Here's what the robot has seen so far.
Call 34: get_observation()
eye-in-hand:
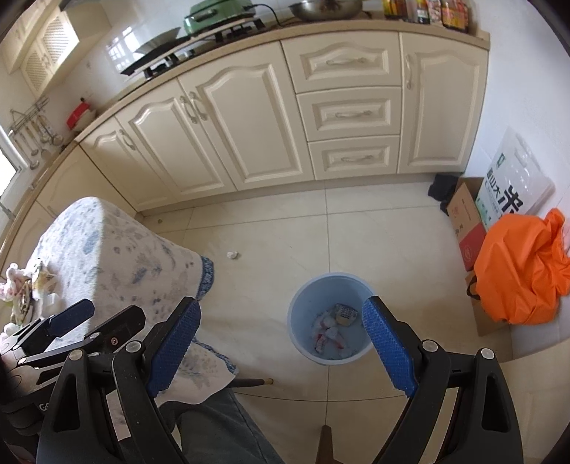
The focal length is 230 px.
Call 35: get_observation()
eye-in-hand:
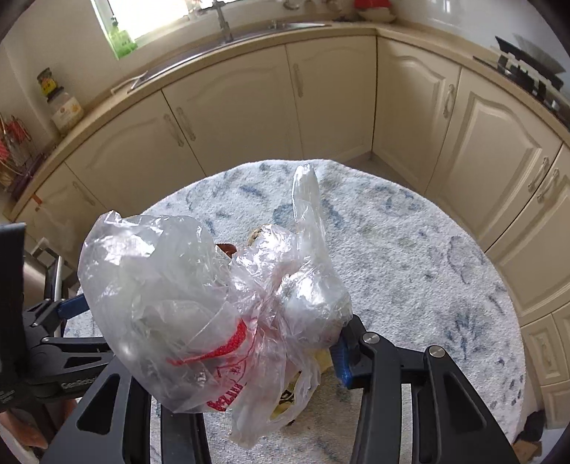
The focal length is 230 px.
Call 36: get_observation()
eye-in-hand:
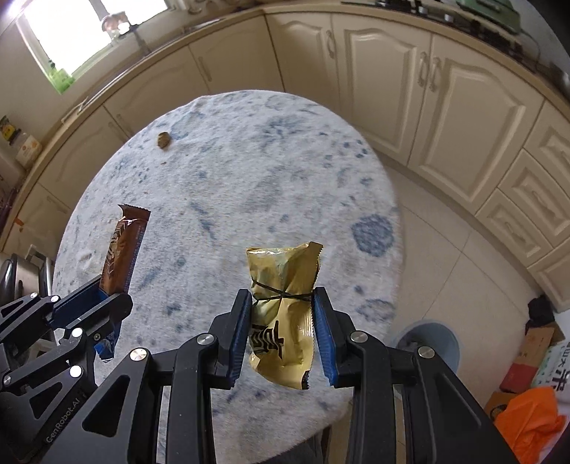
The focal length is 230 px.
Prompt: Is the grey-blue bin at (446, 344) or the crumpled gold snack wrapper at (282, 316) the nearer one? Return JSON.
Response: {"result": "crumpled gold snack wrapper"}

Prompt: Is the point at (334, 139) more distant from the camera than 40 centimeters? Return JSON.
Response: {"result": false}

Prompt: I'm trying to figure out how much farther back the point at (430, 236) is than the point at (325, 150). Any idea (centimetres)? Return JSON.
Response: {"result_cm": 61.8}

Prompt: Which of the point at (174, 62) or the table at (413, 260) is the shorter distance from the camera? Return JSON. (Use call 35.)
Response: {"result": "table at (413, 260)"}

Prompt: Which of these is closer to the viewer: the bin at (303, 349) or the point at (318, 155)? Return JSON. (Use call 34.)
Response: {"result": "bin at (303, 349)"}

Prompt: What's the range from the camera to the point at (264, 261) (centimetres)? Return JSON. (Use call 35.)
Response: {"result_cm": 9.2}

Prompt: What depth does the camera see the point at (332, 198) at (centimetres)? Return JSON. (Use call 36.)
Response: {"result_cm": 20.9}

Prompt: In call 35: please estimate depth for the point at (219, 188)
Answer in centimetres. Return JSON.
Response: {"result_cm": 26.9}

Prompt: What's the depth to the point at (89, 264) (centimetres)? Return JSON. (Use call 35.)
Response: {"result_cm": 5.8}

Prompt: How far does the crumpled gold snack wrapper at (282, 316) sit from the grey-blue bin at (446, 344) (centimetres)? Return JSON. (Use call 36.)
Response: {"result_cm": 70.1}

